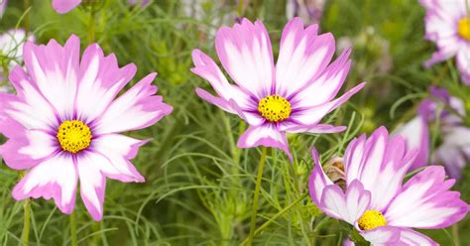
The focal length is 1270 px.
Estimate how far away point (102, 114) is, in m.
0.539
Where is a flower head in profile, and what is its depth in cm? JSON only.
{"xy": [277, 83], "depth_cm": 56.5}
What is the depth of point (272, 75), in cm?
56.3
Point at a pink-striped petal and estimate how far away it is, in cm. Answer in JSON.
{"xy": [99, 82], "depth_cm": 53.0}
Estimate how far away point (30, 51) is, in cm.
52.5
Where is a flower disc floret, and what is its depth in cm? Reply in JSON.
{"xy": [73, 136], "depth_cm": 53.1}
